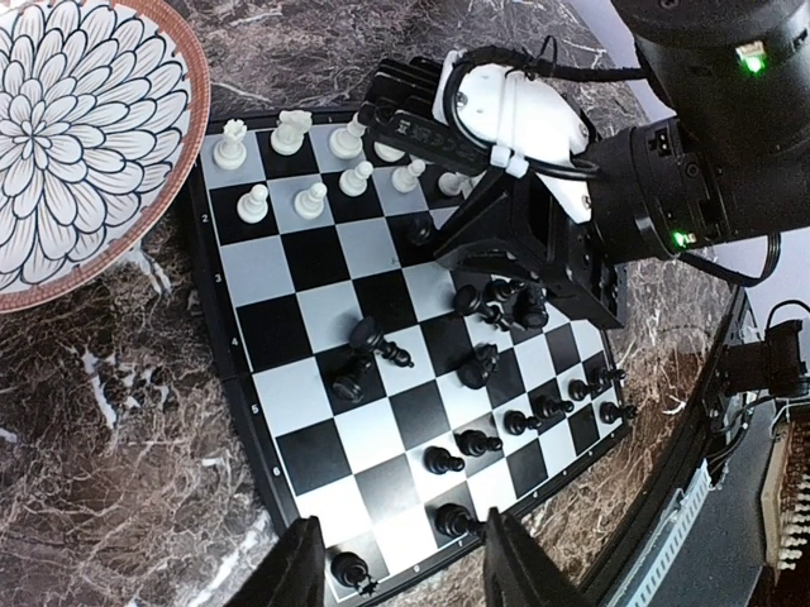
**Question:** For pointing straight at the board @ <287, 283>, is the needed shift up or down in the camera frame?
**Answer:** Up.

**Question:** For alignment with the white chessmen @ <229, 151>, would you move the gripper left or right?
**Answer:** Left.

**Question:** Is the round flower-patterned plate @ <105, 95> positioned less than 34 cm from the arm's fingertips? True or false?
**Answer:** True.

**Question:** How far to the left or right of where the gripper is pointing is the board @ <287, 283>? Use cm.
**Answer:** Left: 5.6 cm.

**Question:** Please estimate how far the white chessmen @ <229, 151> lies ahead of the gripper tips along its pointing axis. Use cm.
**Answer:** Roughly 15.3 cm.

**Question:** How far should I advance the hand so its fingertips are level with the board @ <287, 283>? Use cm.
**Answer:** Roughly 13.6 cm.

